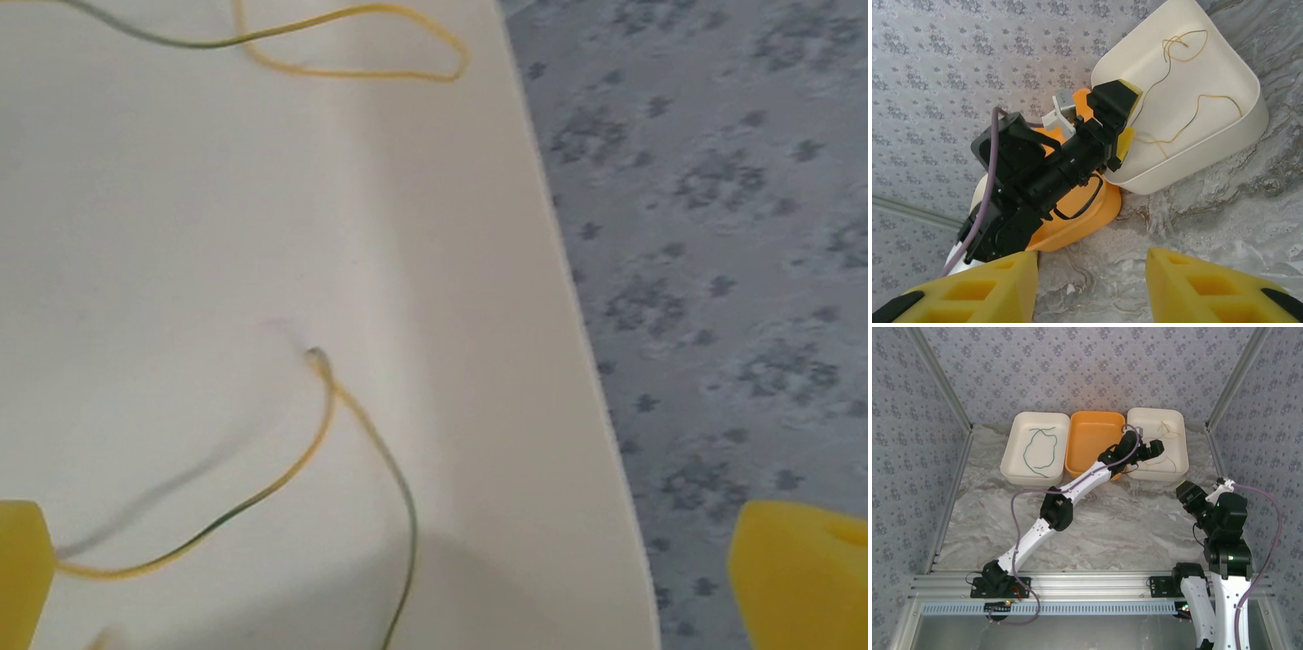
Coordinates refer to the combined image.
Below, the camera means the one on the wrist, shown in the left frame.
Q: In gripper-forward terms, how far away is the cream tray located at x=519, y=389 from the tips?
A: Estimated 13.3 centimetres.
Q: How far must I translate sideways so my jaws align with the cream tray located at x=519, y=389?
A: My estimate is 4.7 centimetres to the right.
